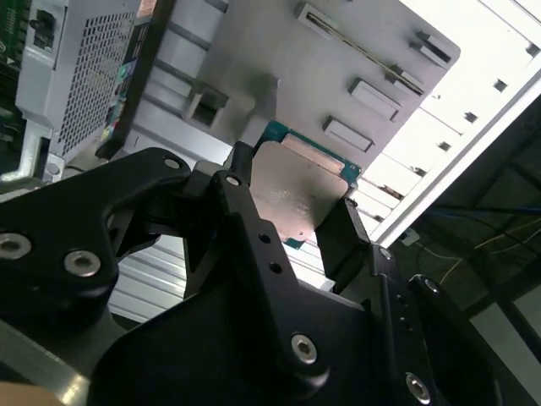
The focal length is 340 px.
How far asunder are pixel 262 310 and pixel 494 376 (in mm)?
64

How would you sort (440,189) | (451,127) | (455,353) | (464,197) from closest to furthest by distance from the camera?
(455,353) < (451,127) < (440,189) < (464,197)

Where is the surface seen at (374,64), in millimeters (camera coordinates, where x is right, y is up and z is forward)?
(105, 137, 334)

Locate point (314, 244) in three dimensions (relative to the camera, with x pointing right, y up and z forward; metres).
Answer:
(0.063, -0.061, 0.469)

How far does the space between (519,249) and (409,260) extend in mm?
482

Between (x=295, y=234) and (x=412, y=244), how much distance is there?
1.491 meters

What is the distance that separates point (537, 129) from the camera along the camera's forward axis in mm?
1173

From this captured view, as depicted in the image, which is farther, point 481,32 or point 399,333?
point 481,32

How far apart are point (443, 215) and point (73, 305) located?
4.837 ft

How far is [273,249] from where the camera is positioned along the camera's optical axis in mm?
84

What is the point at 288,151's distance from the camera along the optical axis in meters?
0.134

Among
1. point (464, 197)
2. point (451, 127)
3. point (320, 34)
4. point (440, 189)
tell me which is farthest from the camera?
point (464, 197)

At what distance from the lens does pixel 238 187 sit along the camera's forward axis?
0.348ft

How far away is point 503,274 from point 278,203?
6.083 ft

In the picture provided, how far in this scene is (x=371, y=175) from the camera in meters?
0.408

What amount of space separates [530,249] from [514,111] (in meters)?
1.469

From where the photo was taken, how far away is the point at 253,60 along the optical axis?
0.335 metres

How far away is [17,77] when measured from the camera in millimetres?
335

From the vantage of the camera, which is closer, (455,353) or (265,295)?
(265,295)

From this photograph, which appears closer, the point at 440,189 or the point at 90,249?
the point at 90,249

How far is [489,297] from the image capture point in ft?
5.432

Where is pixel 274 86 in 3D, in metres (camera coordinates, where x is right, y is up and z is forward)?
(0.005, 0.110, 0.321)

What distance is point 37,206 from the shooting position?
66 mm
